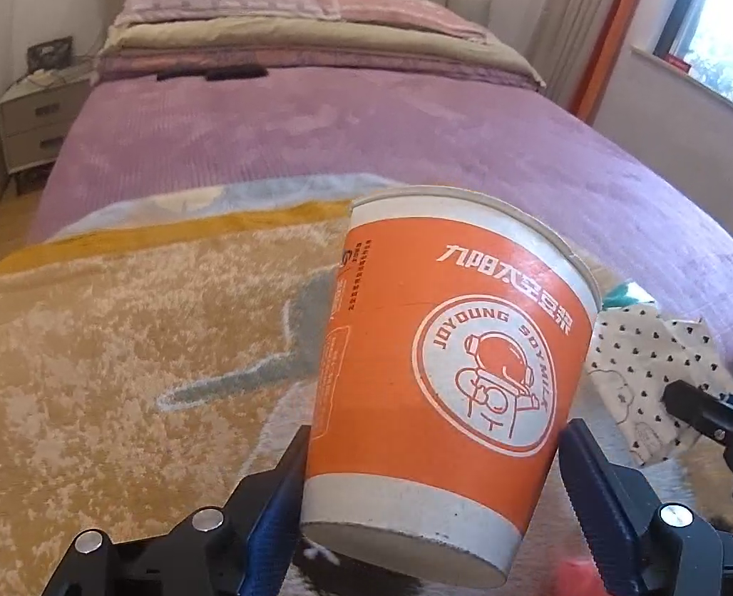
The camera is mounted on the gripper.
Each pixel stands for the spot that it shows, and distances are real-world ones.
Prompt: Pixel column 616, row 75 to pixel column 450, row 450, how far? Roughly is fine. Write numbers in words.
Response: Two thousand five hundred nineteen millimetres

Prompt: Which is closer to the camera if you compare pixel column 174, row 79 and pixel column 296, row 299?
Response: Pixel column 296, row 299

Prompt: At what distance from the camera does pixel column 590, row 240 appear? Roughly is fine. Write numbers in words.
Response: Seven hundred forty-two millimetres

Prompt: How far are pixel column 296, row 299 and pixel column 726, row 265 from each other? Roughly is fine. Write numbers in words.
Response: One thousand one hundred thirty-five millimetres

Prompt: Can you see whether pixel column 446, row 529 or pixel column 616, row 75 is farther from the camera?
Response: Pixel column 616, row 75

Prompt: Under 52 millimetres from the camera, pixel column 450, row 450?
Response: Nope

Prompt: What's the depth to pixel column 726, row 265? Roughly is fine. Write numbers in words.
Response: Eight hundred forty-five millimetres

